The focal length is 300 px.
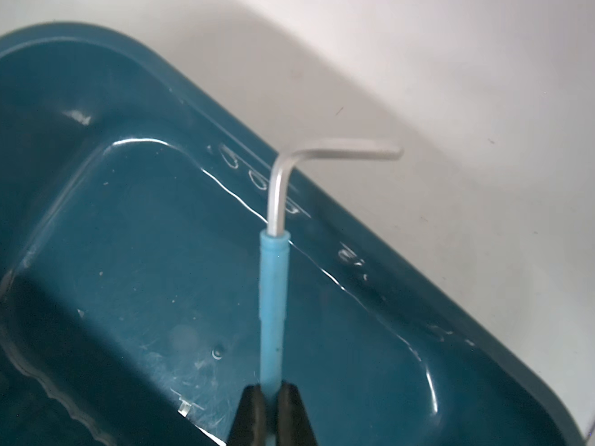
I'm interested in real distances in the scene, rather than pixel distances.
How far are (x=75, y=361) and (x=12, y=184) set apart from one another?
0.290ft

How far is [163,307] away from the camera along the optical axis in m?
0.150

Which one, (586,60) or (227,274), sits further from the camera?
(586,60)

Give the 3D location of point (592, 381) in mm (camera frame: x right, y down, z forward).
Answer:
(152, 78, 177)

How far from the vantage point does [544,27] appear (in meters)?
0.178

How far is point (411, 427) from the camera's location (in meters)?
0.162

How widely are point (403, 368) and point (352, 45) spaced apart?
0.522ft

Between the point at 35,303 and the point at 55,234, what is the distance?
35 millimetres

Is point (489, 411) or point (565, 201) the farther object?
point (565, 201)

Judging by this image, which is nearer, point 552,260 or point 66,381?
point 66,381

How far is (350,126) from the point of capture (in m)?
0.165

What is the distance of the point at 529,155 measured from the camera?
176 millimetres

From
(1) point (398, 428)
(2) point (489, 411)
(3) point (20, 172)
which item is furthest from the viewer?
(1) point (398, 428)

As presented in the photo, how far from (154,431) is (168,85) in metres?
0.158

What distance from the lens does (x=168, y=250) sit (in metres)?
0.150

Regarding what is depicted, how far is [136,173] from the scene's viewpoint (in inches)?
5.82

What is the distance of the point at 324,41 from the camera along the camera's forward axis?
0.537ft

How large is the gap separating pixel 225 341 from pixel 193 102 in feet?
0.366

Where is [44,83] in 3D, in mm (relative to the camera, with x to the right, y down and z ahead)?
(-93, -48, 101)

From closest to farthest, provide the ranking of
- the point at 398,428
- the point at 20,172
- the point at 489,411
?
1. the point at 20,172
2. the point at 489,411
3. the point at 398,428

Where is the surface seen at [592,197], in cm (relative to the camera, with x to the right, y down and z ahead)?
(15.3, -1.2, 17.9)

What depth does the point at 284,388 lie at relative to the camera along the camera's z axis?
84mm

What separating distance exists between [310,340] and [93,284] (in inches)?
4.60
